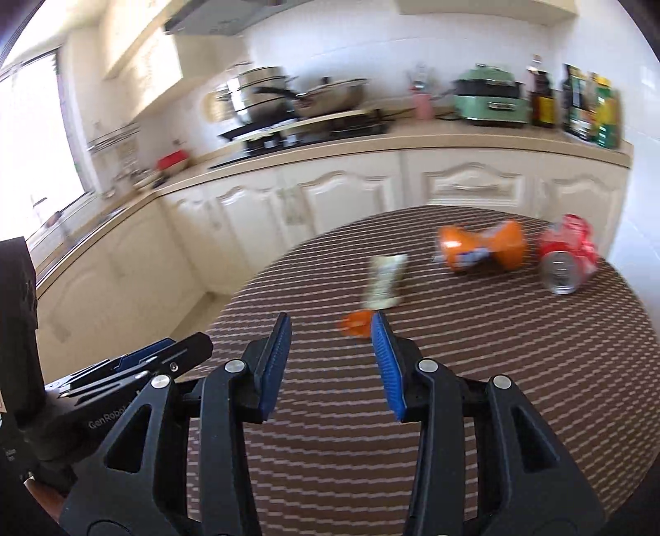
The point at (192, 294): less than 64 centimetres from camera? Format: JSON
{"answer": false}

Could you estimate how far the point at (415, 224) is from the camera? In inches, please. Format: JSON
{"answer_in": 14.8}

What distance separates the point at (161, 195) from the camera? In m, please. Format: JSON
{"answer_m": 1.089}

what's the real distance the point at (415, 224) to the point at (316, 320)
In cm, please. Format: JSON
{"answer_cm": 21.8}

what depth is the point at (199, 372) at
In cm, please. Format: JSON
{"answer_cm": 22.3}

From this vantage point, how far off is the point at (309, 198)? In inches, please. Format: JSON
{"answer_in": 32.5}

